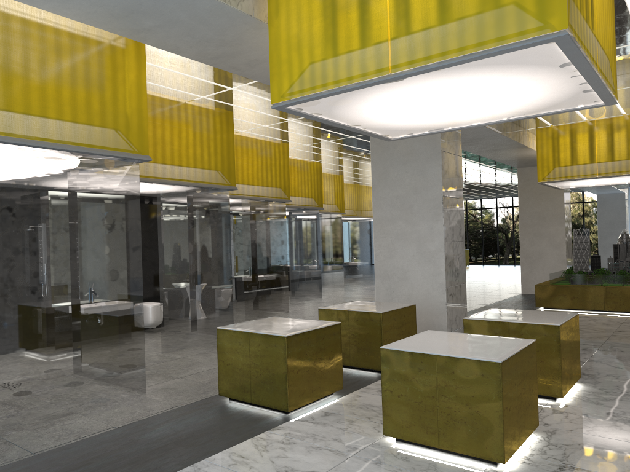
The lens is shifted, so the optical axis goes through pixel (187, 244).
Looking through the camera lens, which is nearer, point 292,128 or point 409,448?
point 409,448

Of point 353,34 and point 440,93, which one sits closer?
point 353,34

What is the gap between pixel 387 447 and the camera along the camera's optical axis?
613cm

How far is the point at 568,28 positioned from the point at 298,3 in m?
2.85

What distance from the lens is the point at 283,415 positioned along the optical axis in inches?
291

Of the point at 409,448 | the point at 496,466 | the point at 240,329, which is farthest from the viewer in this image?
the point at 240,329

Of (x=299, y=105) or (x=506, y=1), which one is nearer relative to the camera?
(x=506, y=1)

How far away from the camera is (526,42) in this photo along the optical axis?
183 inches

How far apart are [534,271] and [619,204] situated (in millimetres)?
22723

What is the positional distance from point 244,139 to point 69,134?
9.71 metres

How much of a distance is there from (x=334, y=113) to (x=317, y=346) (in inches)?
132

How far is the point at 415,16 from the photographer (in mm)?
5328

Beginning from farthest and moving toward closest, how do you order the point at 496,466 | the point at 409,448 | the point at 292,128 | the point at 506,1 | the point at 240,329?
1. the point at 292,128
2. the point at 240,329
3. the point at 409,448
4. the point at 496,466
5. the point at 506,1

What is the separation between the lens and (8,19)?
701cm

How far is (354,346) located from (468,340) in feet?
10.8

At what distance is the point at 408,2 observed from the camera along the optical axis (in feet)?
17.6

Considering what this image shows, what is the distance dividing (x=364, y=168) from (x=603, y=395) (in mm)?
18107

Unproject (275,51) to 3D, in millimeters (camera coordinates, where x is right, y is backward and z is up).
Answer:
(1104, -6539, 2395)

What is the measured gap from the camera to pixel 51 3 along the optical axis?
627cm

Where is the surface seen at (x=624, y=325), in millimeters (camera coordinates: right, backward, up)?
(11573, -13924, -2162)

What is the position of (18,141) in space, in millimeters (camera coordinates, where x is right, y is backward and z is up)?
(-2254, -7032, 1380)

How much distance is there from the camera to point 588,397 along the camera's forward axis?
780 cm

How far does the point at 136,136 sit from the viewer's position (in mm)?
8541
